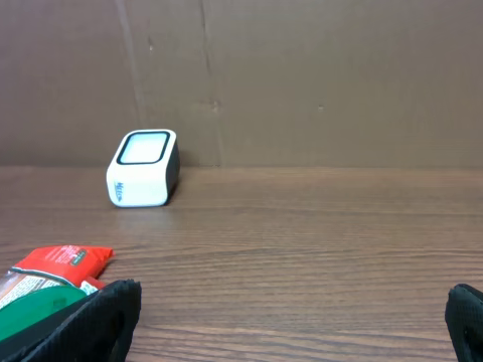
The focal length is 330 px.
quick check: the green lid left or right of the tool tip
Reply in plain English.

Pretty sure it's left.

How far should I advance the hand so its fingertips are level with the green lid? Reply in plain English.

Approx. 9.9 centimetres.

